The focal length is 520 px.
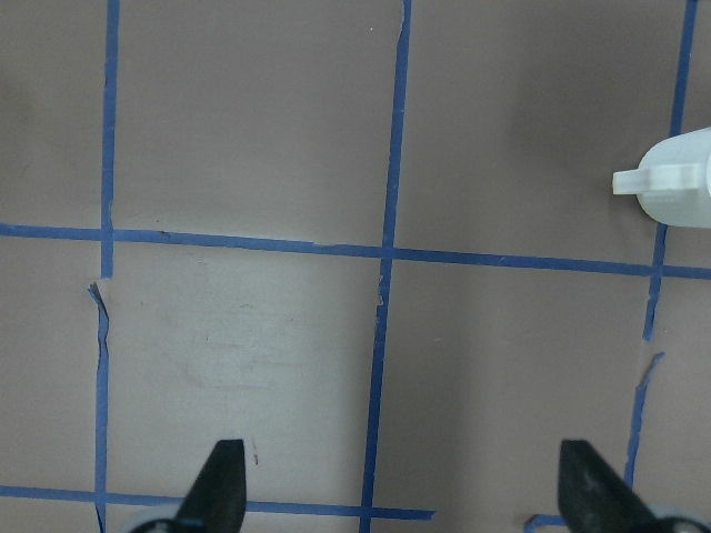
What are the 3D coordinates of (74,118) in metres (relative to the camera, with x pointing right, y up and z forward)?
(-0.243, 0.124, 0.434)

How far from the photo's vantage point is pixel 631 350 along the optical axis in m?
0.472

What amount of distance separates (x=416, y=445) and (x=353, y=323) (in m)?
0.128

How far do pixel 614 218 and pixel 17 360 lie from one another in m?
0.542

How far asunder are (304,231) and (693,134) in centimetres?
31.7

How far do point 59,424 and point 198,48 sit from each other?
1.156ft

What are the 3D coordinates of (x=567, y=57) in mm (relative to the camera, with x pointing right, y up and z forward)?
(172, 177, 440)

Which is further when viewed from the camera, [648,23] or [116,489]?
[116,489]

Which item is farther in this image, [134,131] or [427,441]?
[427,441]

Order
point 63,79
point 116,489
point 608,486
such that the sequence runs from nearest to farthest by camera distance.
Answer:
point 608,486, point 63,79, point 116,489

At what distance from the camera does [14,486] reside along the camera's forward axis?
0.469 meters

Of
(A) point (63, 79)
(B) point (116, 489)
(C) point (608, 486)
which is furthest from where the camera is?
(B) point (116, 489)

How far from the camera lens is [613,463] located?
1.586ft

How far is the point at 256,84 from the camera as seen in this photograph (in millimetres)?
435

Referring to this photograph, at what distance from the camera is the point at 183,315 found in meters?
0.457

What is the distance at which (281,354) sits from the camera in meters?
0.464

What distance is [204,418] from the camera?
468mm

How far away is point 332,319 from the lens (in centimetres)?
46.1

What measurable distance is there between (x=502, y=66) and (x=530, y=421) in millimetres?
316

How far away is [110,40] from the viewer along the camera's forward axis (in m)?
0.427

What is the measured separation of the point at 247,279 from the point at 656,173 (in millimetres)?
335

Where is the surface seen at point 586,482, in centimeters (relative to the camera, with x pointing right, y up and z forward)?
(5.1, -5.0, 12.0)

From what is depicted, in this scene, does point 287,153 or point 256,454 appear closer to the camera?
point 287,153
